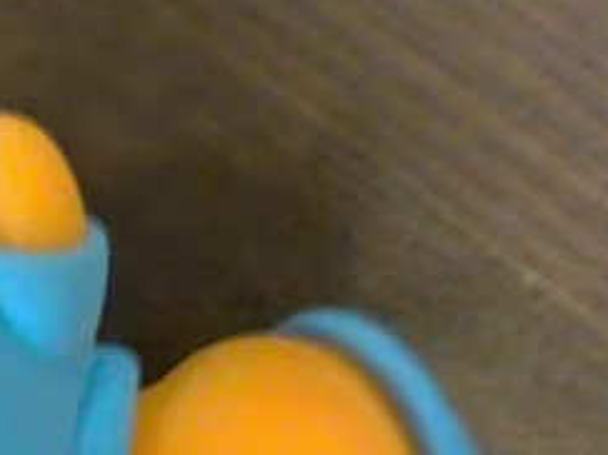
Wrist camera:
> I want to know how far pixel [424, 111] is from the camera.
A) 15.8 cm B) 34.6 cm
A) 15.8 cm
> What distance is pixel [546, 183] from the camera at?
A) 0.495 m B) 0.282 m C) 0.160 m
C) 0.160 m
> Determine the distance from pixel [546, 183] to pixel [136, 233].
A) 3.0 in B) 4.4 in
A) 3.0 in
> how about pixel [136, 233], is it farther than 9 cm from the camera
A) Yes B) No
A) Yes
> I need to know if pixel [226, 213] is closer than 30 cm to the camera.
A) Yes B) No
A) Yes
